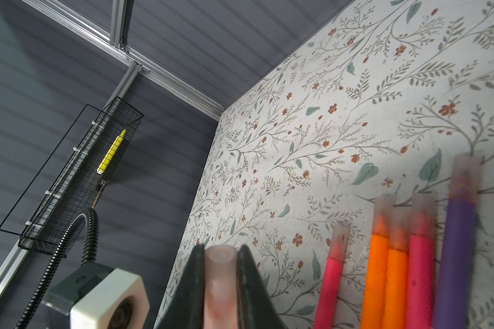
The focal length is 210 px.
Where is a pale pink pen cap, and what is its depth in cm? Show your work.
Position in the image: (424, 201)
Edges: (422, 236), (424, 194)
Size in pixels = sqrt((424 - 422)^2 + (236 - 194)^2) = 42 px
True size: about 3.5 cm
Distance from the camera = focal length * true size / size in pixels = 210 * 3.5 / 42 = 17.5 cm
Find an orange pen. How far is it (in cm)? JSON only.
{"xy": [372, 312], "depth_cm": 18.0}
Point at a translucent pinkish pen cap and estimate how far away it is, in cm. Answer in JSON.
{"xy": [465, 178], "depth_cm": 16.8}
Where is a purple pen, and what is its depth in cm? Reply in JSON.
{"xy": [451, 308], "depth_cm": 14.5}
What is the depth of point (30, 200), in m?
0.544
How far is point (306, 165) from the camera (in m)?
0.338
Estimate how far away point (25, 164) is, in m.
0.560
